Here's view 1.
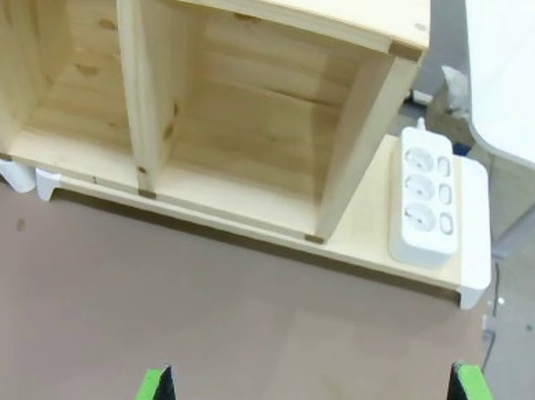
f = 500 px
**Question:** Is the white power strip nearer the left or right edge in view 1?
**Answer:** right

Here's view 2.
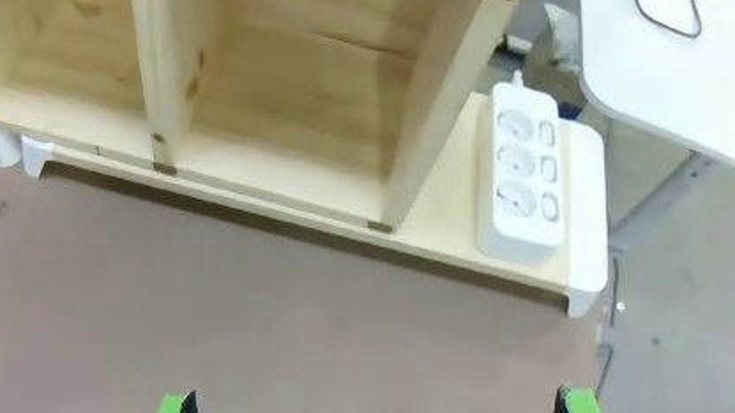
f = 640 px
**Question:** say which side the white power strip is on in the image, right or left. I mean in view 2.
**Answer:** right

